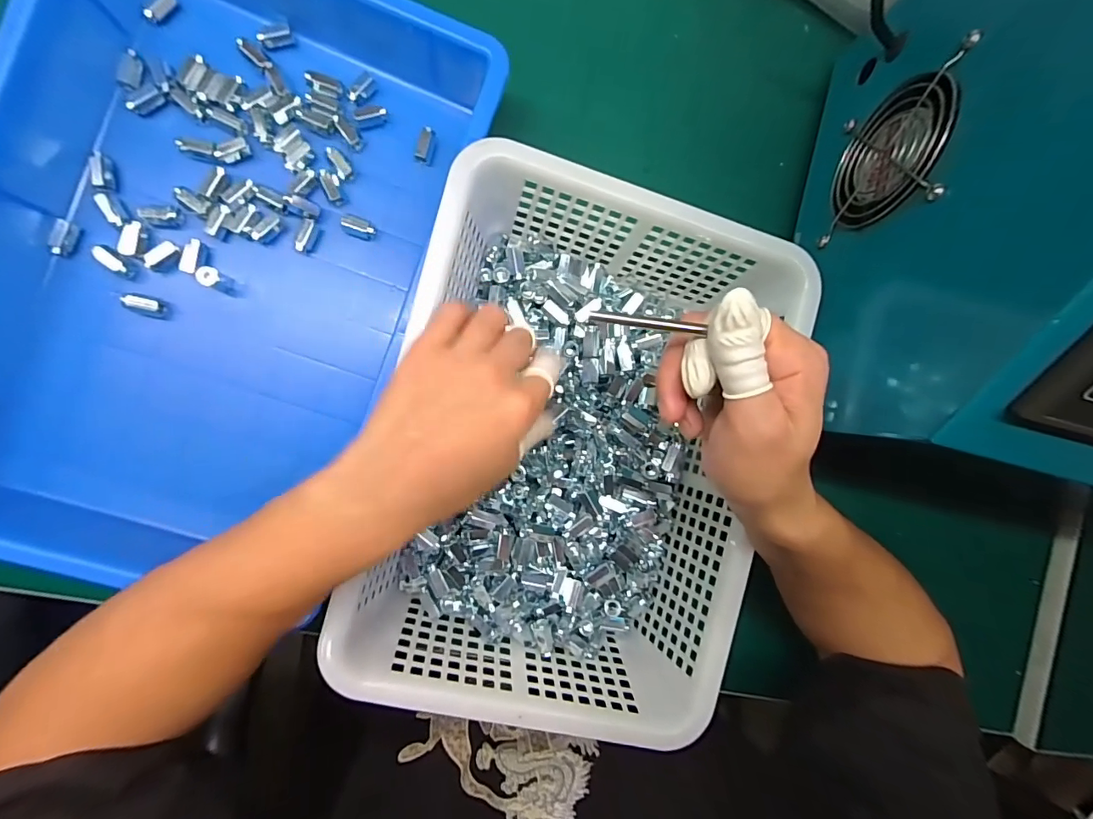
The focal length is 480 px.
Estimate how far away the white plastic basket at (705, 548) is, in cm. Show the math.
Edge pixels: (656, 192), (506, 726)
True span ~ 36.5 cm
Apparent span = sqrt((656 - 506)**2 + (726 - 192)**2) = 555 px
Depth = focal length * true span / apparent span = 480 * 36.5 / 555 = 31.6 cm
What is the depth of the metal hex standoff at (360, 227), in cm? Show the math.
Edge pixels: (340, 220), (376, 234)
True span ~ 2.6 cm
Apparent span = sqrt((376 - 340)**2 + (234 - 220)**2) = 39 px
Depth = focal length * true span / apparent span = 480 * 2.6 / 39 = 32.0 cm
